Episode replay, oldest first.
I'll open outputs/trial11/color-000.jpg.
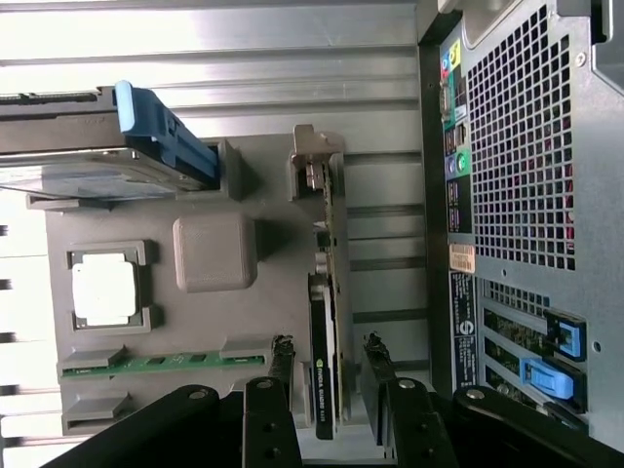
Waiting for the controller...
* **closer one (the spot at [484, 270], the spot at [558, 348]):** the spot at [558, 348]
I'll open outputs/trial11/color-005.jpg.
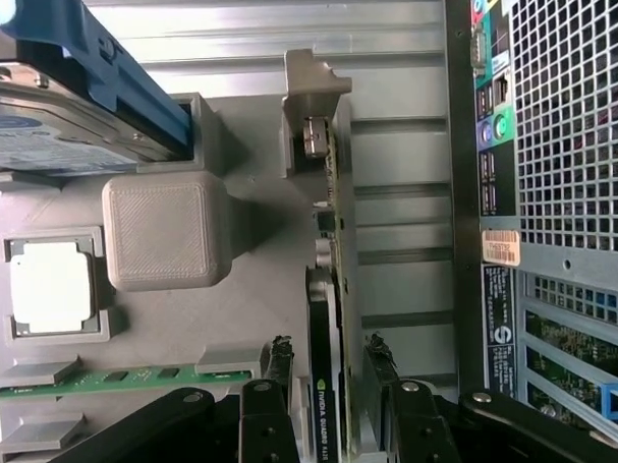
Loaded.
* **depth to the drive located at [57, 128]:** 13 centimeters
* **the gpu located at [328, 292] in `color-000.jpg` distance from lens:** 21 centimeters
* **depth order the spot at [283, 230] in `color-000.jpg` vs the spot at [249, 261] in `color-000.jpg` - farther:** the spot at [283, 230] in `color-000.jpg`
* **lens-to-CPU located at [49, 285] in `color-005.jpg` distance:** 22 centimeters
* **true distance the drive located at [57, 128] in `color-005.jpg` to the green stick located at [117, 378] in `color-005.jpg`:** 15 centimeters
